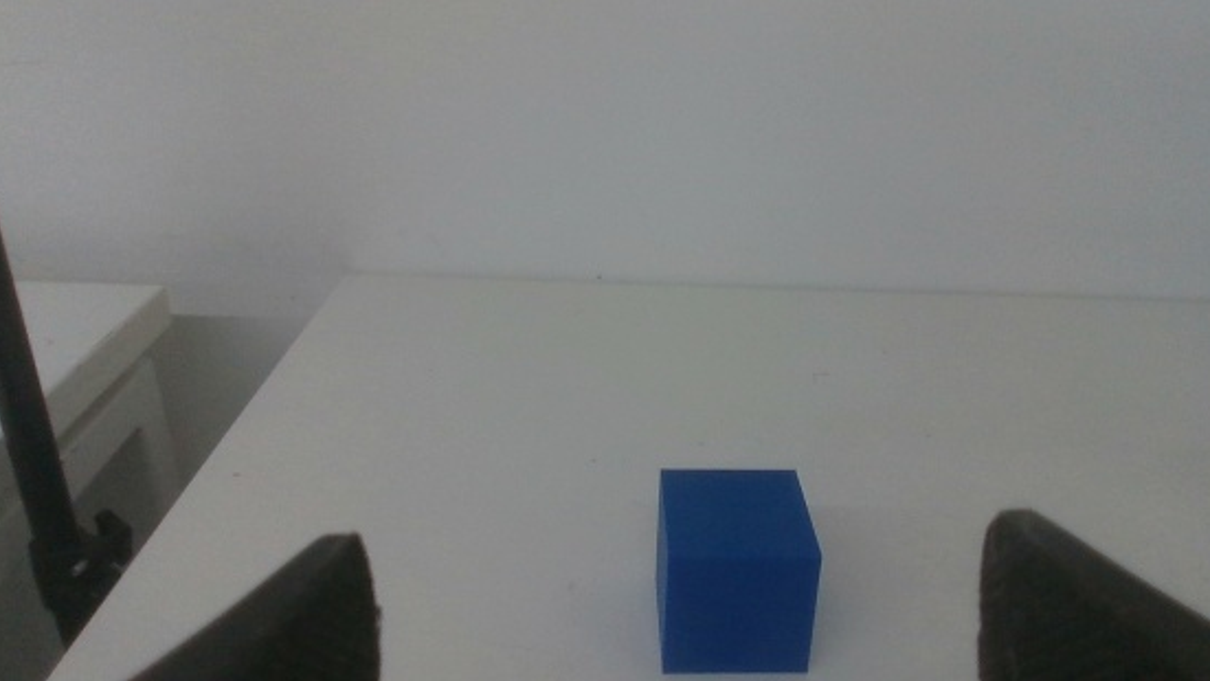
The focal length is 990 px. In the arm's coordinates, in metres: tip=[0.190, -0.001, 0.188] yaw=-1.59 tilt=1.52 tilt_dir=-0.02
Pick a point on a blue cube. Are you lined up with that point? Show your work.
Blue cube: at (738, 548)
Going straight down, the gripper lands: below the image
Offset right in the image ~ 0.027 m
Offset up in the image ~ 0.168 m
Image right, in the arm's axes = (cos(yaw), sin(yaw)) = (cos(-1.59), sin(-1.59)) = (-0.019, -1.000)
Image up, in the arm's axes = (-sin(yaw), cos(yaw)) = (1.000, -0.019)
Move = offset right * image right + offset up * image up = 0.027 * (-0.019, -1.000) + 0.168 * (1.000, -0.019) = (0.167, -0.030) m
Target = tip + move = (0.190, -0.001) + (0.167, -0.030) = (0.357, -0.031) m
Length of the move = sqrt(0.167**2 + (-0.030)**2) = 0.170 m
Lined up (within 0.02 m)? 0.170 >= 0.02, so no
